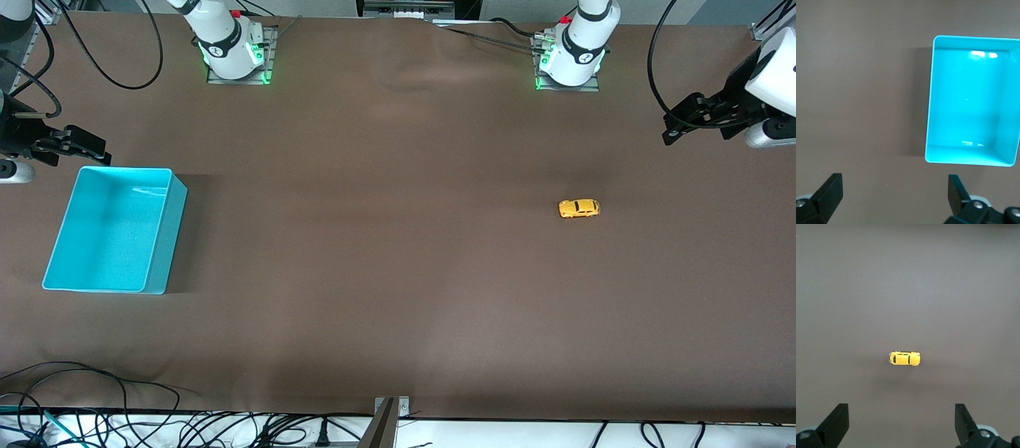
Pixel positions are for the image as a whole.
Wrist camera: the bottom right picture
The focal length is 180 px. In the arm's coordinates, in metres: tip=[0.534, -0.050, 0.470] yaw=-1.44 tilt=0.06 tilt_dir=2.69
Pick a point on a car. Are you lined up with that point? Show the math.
Car: at (904, 358)
Going straight down, the gripper lands at: (915, 336)
Offset right in the picture ≈ -0.036 m
Offset up in the picture ≈ -0.070 m
Picture right, in the arm's axes = (cos(yaw), sin(yaw)) = (cos(-1.44), sin(-1.44)) = (0.130, -0.991)
Picture up, in the arm's axes = (-sin(yaw), cos(yaw)) = (0.991, 0.130)
Move = offset right × picture right + offset up × picture up = -0.036 × (0.130, -0.991) + (-0.070) × (0.991, 0.130) = (-0.074, 0.027) m
Target = tip + move = (0.534, -0.050) + (-0.074, 0.027) = (0.460, -0.023) m
Length of the move = √((-0.074)² + 0.027²) = 0.079 m
Lined up (within 0.02 m)? 0.079 ≥ 0.02, so no
